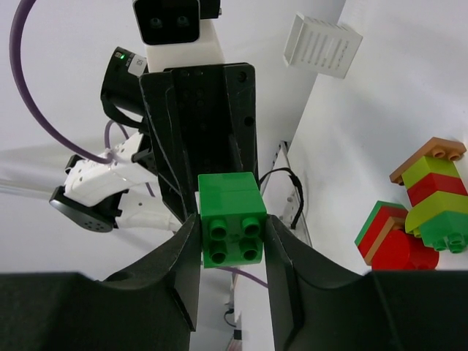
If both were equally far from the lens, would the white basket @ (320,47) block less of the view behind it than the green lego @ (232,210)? no
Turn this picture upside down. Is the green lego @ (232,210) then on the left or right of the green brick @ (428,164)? right
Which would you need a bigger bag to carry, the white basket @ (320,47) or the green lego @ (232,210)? the white basket
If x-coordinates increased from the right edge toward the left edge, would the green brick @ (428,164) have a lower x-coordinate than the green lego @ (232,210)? yes
